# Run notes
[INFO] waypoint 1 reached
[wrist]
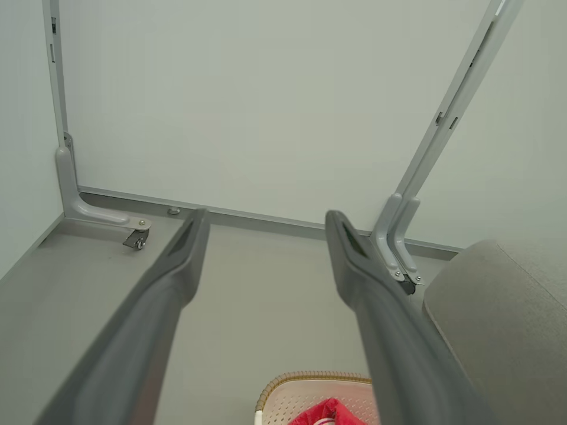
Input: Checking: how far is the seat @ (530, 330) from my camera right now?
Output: Around 484mm.
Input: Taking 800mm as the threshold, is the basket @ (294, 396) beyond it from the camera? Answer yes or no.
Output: No
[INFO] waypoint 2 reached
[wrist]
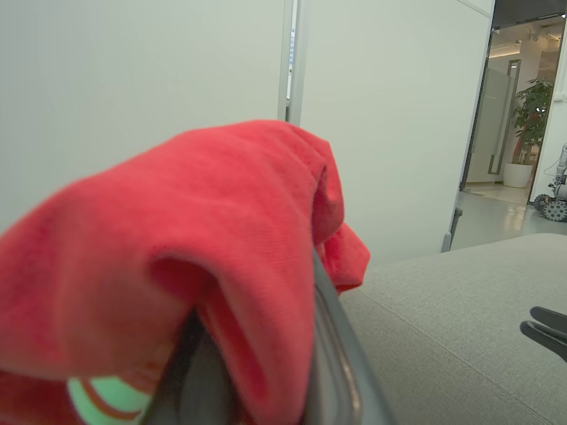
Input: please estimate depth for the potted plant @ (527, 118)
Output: Approximately 4320mm.
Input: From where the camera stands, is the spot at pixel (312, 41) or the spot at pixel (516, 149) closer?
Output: The spot at pixel (312, 41) is nearer.
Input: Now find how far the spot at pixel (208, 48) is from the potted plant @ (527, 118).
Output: 5304mm
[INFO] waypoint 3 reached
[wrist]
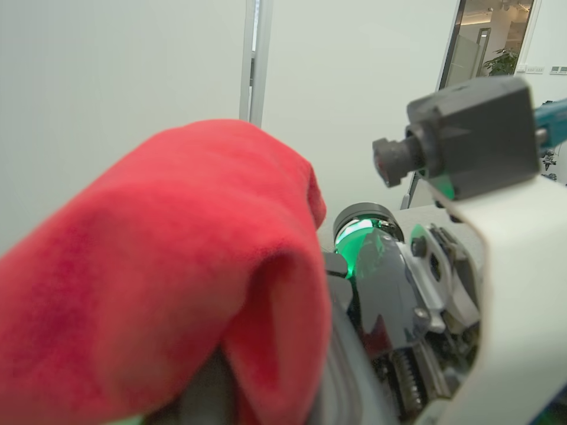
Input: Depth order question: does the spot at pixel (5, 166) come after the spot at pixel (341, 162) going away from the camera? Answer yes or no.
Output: No
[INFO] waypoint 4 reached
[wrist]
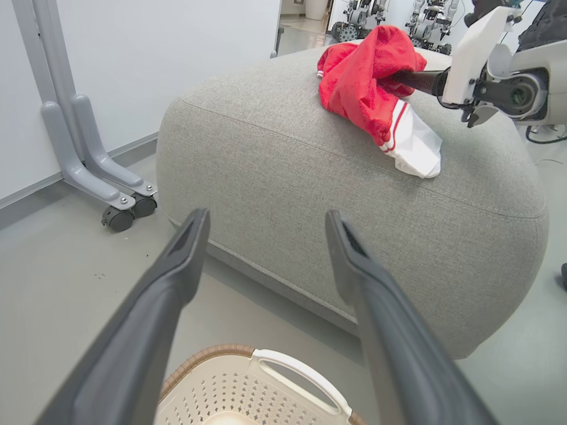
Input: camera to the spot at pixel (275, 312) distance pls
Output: 534mm from the camera.
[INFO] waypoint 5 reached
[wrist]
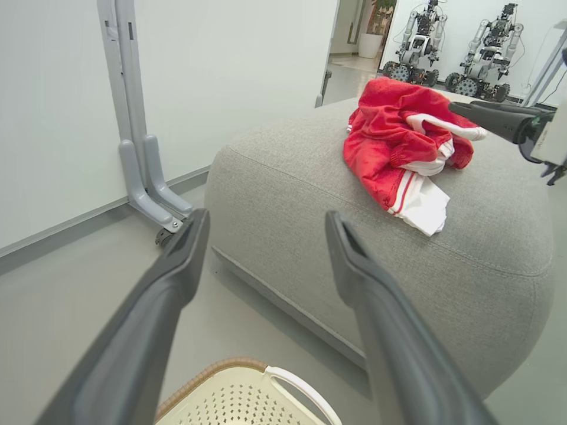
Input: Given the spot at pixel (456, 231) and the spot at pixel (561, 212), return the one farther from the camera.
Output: The spot at pixel (561, 212) sits farther back.
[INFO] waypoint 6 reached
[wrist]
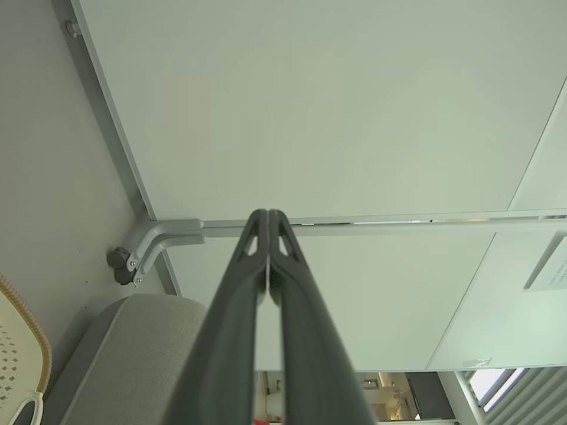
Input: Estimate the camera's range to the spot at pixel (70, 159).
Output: 646mm or so.
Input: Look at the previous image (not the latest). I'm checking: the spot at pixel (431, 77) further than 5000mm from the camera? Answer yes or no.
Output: No
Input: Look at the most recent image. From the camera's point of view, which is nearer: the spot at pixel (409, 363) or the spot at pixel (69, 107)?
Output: That's the spot at pixel (69, 107).
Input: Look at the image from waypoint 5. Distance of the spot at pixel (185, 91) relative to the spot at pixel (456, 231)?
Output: I'd say 726mm.
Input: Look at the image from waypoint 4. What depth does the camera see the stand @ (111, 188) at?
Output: I'd say 602mm.
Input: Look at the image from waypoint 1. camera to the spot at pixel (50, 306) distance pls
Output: Roughly 561mm.
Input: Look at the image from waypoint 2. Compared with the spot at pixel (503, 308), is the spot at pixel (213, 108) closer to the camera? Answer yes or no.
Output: No
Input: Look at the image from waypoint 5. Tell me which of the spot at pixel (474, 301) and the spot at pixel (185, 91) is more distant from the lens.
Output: It's the spot at pixel (185, 91).
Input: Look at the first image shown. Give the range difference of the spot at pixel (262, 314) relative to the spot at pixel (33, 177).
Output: 175mm behind.
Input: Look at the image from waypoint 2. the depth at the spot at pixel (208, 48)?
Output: 688mm, roughly.
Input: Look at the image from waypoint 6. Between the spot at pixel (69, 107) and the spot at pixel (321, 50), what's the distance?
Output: Around 614mm.
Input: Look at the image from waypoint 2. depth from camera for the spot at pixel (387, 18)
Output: It's about 958mm away.
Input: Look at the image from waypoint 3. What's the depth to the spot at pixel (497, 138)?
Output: The spot at pixel (497, 138) sits about 82mm away.
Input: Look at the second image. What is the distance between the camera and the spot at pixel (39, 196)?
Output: Close to 572mm.
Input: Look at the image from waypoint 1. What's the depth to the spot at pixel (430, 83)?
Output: Looks like 751mm.
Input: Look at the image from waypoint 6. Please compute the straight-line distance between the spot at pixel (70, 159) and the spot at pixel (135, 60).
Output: Just about 286mm.
